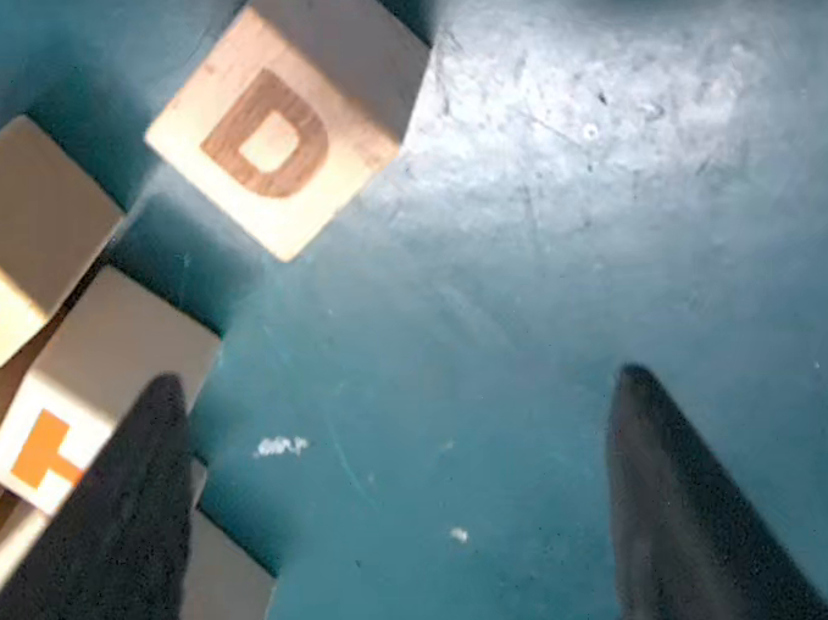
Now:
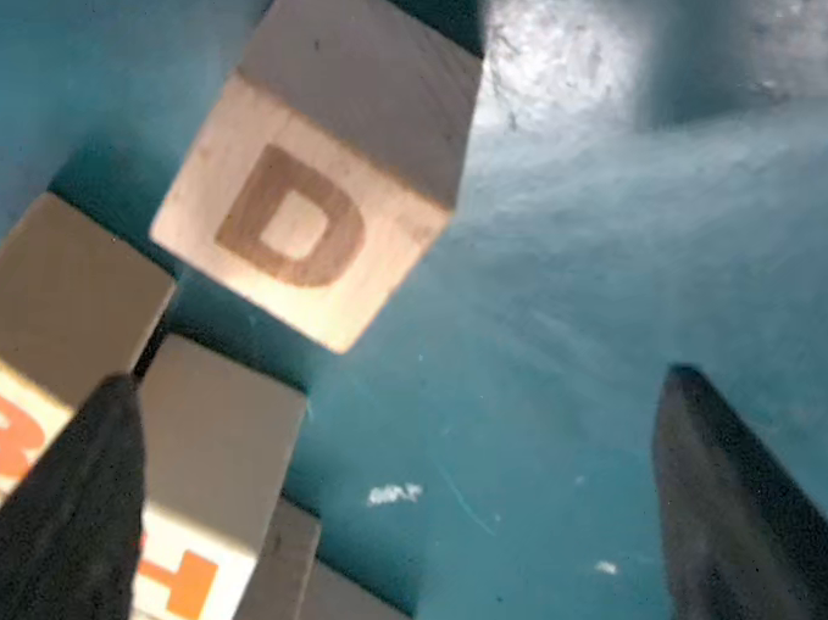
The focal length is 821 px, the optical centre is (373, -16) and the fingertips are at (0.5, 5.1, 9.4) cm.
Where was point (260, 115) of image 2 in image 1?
[262, 43]
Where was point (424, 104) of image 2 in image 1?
[387, 66]
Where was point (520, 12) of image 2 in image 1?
[468, 15]
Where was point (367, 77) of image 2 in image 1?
[346, 35]
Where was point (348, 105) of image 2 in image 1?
[329, 51]
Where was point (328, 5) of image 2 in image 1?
out of view
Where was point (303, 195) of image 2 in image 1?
[283, 116]
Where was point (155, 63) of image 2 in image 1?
[152, 12]
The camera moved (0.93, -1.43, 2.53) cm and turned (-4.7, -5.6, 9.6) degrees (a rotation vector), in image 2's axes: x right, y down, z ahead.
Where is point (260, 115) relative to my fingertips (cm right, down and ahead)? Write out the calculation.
Same point in image 1: (262, 43)
Lens distortion: small
Without the rotation = (262, 43) rotated by (4.7, 5.6, -9.6) degrees = (348, -14)
Shift in y = -14 - 115 = -129 px
Pixels from centre = -14 - (-16) = 2 px
Depth = (focal length × move down - pixels from centre × move ahead) / shift = (821 × (-1.43) - 2 × 2.53) / (-129) = (-1174.03 - 5.06) / (-129) = -1179.09 / (-129) = 9.1 cm
Right of the camera = (x - centre x) × depth / focal length = (260 - 373) × 9.1 / 821 = -1.3 cm
Down from the camera = (y - centre y) × depth / focal length = (115 - (-16)) × 9.1 / 821 = 1.5 cm
From the fingertips = (right, down, depth) - fingertips = (-1.3, 1.5, 9.1) - (0.5, 5.1, 9.4) = (-1.8, -3.6, -0.3) cm
Between the fingers? no
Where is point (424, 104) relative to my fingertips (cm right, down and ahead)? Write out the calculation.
Same point in image 1: (387, 66)
Lens distortion: small
Without the rotation = (387, 66) rotated by (4.7, 5.6, -9.6) degrees = (475, -11)
Shift in y = -11 - 104 = -115 px
Pixels from centre = -11 - (-16) = 5 px
Depth = (focal length × move down - pixels from centre × move ahead) / shift = (821 × (-1.43) - 5 × 2.53) / (-115) = (-1174.03 - 12.65) / (-115) = -1186.68 / (-115) = 10.3 cm
Right of the camera = (x - centre x) × depth / focal length = (424 - 373) × 10.3 / 821 = 0.6 cm
Down from the camera = (y - centre y) × depth / focal length = (104 - (-16)) × 10.3 / 821 = 1.5 cm
From the fingertips = (right, down, depth) - fingertips = (0.6, 1.5, 10.3) - (0.5, 5.1, 9.4) = (0.1, -3.6, 0.9) cm
Between the fingers? no
